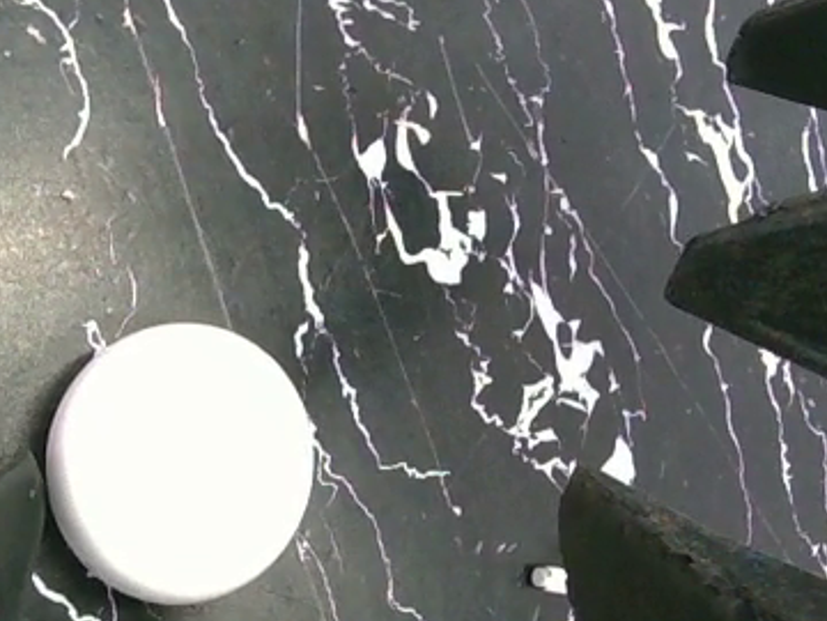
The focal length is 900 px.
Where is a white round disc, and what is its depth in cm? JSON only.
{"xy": [180, 458], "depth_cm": 15.6}
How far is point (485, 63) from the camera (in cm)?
22.6
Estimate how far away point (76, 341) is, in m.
0.163
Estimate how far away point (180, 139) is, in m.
0.177
